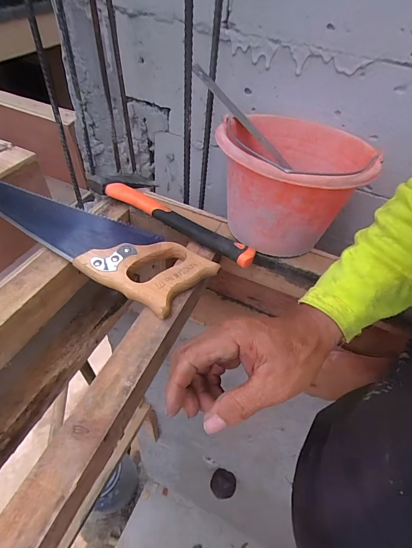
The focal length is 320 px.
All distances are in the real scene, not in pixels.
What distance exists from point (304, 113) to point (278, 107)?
0.157 ft

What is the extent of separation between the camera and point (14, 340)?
45.8cm

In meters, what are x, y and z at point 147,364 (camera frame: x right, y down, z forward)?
(-0.071, 0.109, 0.389)

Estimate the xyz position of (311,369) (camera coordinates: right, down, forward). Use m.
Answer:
(0.079, 0.071, 0.241)

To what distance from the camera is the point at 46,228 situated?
53.0cm

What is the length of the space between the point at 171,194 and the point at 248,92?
0.310 meters

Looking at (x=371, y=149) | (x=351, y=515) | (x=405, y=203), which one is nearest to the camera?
(x=351, y=515)

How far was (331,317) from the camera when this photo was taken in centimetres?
27.1

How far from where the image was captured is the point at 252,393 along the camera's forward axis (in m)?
0.233

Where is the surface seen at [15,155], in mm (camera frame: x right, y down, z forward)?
(-401, -250, 681)

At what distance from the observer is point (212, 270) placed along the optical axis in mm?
477

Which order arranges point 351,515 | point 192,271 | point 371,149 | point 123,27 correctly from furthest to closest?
point 123,27
point 371,149
point 192,271
point 351,515

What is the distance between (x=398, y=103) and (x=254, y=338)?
0.495 m

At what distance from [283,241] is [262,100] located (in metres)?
0.278

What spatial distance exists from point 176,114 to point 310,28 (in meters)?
0.292

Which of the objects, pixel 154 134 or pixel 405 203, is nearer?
pixel 405 203

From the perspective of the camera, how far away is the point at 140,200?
57.7 cm

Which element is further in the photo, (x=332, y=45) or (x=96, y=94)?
(x=96, y=94)

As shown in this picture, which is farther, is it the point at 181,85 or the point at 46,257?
the point at 181,85

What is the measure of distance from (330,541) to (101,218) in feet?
1.680

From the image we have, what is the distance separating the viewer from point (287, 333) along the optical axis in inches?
9.87

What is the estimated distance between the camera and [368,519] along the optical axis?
237 mm

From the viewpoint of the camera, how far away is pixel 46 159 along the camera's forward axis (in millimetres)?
904
